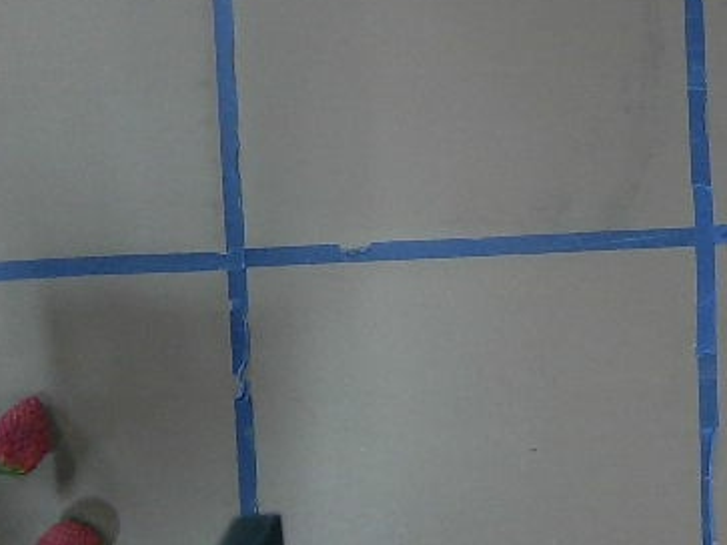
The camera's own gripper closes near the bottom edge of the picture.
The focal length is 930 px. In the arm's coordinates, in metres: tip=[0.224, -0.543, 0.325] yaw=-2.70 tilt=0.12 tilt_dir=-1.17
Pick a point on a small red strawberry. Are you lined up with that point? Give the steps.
Small red strawberry: pixel (15, 443)
Going straight down, the gripper lands at: (520, 319)
Error right in the image ≈ -0.251 m
Error up in the image ≈ -0.054 m
Image right, in the arm's axes = (cos(yaw), sin(yaw)) = (cos(-2.70), sin(-2.70)) = (-0.904, -0.427)
Image up, in the arm's axes = (-sin(yaw), cos(yaw)) = (0.427, -0.904)
Move = error right * image right + error up * image up = -0.251 * (-0.904, -0.427) + (-0.054) * (0.427, -0.904) = (0.204, 0.156) m
Goal = tip + move = (0.224, -0.543) + (0.204, 0.156) = (0.428, -0.387) m
Distance to move = sqrt(0.204^2 + 0.156^2) = 0.257 m
Lined up (within 0.02 m)? 0.257 >= 0.02, so no
